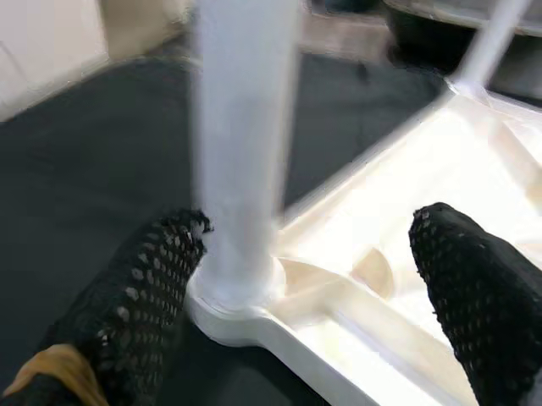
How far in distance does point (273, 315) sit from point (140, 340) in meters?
0.132

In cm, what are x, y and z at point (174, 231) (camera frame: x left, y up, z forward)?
(2.3, -0.8, 8.3)

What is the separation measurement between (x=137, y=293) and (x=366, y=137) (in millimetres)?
352

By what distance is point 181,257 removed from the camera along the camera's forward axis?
3.29 inches

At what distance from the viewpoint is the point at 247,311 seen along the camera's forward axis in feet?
0.604

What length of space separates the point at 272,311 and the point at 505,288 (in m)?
0.140

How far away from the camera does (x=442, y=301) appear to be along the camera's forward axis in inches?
3.20

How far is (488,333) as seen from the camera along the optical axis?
66 millimetres

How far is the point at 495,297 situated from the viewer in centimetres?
6.5

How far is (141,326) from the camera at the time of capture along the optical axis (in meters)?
0.063

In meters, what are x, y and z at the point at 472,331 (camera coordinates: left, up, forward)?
(-0.042, -0.027, 0.070)

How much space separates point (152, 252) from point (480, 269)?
0.068 meters

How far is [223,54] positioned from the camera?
118mm

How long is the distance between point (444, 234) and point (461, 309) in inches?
0.70

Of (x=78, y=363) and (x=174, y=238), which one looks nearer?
(x=78, y=363)

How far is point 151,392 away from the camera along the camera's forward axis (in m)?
0.065

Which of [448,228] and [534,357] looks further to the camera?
[448,228]

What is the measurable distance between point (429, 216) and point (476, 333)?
0.104ft

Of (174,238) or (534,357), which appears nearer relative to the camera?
(534,357)

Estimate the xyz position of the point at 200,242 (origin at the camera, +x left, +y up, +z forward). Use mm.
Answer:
(20, -12, 95)

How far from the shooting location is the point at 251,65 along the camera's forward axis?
0.119m
